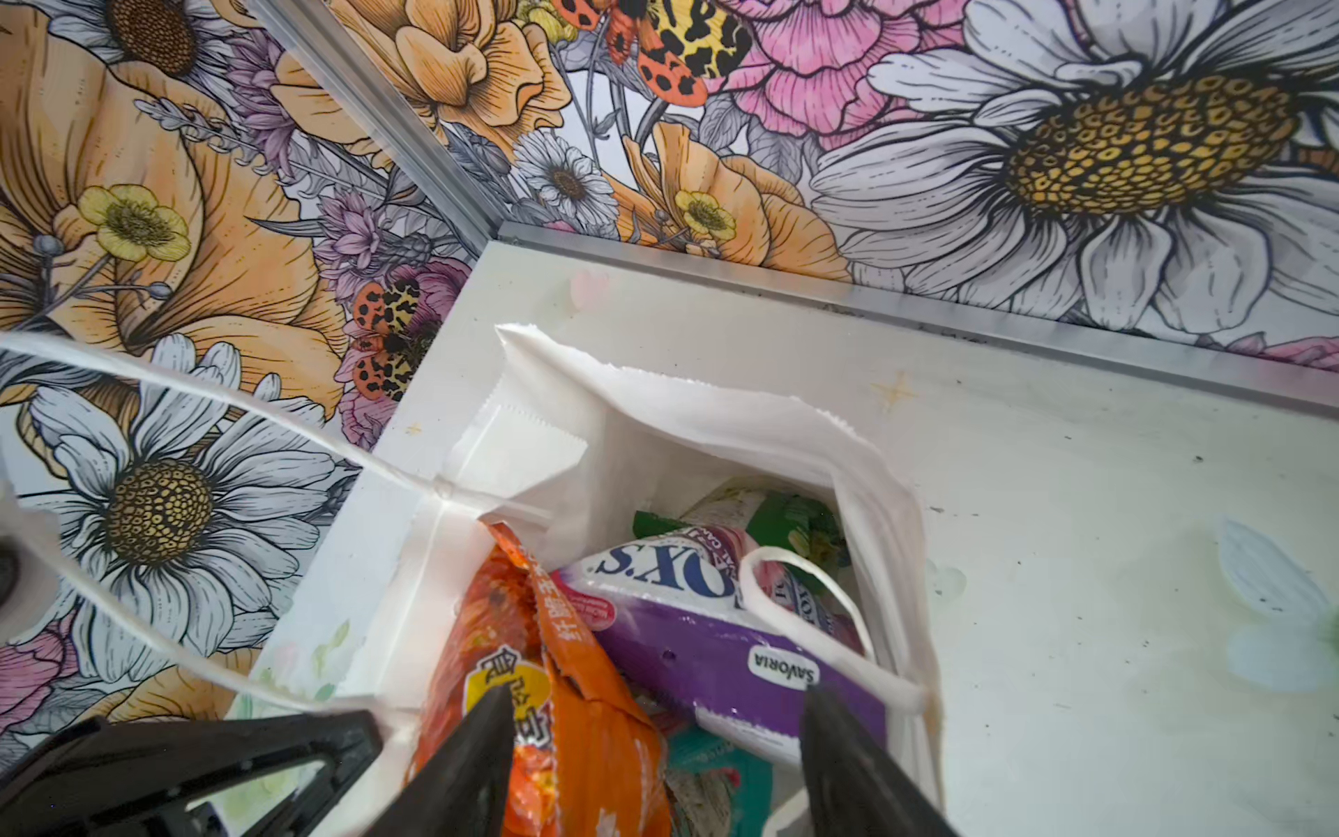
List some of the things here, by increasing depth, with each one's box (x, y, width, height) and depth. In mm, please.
orange snack bag: [409, 525, 262, 312]; 124 mm
purple snack package: [554, 526, 332, 239]; 166 mm

